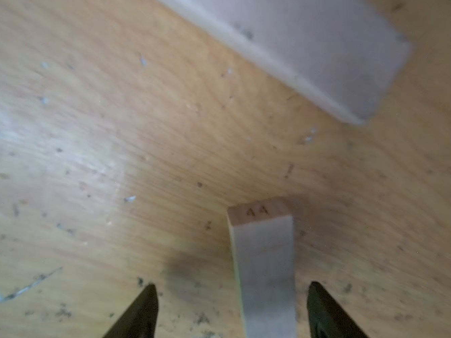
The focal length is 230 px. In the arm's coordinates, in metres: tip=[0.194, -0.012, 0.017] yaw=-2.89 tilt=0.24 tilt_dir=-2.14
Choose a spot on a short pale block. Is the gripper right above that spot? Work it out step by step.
Short pale block: at (264, 281)
Where the gripper would land: (224, 277)
Gap right in the picture ≈ 0.014 m
Gap up in the picture ≈ 0.008 m
Picture right, in the arm's axes = (cos(yaw), sin(yaw)) = (cos(-2.89), sin(-2.89)) = (-0.969, -0.249)
Picture up, in the arm's axes = (-sin(yaw), cos(yaw)) = (0.249, -0.969)
Move = gap right * picture right + gap up * picture up = 0.014 * (-0.969, -0.249) + 0.008 * (0.249, -0.969) = (-0.012, -0.011) m
Target = tip + move = (0.194, -0.012) + (-0.012, -0.011) = (0.182, -0.023) m
Length of the move = sqrt((-0.012)^2 + (-0.011)^2) = 0.016 m
Lined up (within 0.02 m)? 0.016 < 0.02, so yes
